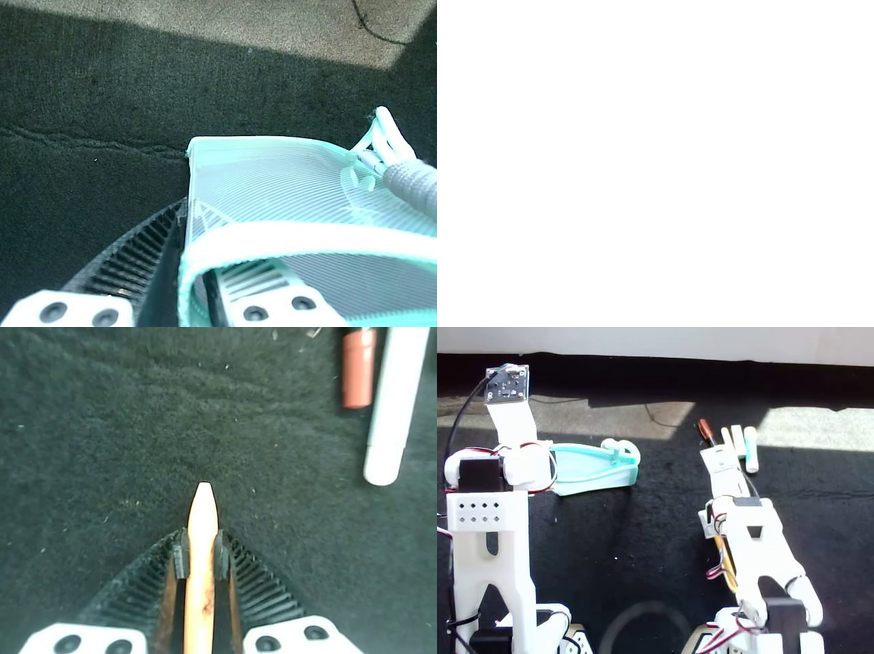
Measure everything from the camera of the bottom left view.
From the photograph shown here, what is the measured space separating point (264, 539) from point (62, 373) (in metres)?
0.119

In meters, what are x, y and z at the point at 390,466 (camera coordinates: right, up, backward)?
(0.074, 0.011, -0.140)

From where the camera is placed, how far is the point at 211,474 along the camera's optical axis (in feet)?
0.477

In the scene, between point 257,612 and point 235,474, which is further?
point 235,474

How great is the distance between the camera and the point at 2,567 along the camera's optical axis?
14.9cm

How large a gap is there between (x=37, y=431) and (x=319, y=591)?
0.511 ft

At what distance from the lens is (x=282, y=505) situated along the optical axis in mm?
149

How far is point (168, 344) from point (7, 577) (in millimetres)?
134

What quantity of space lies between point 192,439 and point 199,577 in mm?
62

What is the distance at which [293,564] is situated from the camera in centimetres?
15.6

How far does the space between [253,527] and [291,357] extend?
79mm

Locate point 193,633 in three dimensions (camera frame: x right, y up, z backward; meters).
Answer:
(-0.014, -0.062, -0.134)

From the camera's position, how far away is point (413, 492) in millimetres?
148

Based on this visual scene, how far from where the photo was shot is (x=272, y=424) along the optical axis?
0.141 metres

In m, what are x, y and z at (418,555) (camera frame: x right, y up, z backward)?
(0.097, -0.033, -0.155)

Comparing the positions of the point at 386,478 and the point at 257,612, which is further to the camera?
the point at 386,478

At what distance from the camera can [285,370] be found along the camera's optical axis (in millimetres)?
136

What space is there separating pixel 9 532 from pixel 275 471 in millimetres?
128

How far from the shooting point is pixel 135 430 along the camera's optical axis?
0.140m

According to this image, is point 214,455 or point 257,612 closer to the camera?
point 257,612

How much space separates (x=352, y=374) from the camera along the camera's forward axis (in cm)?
13.2
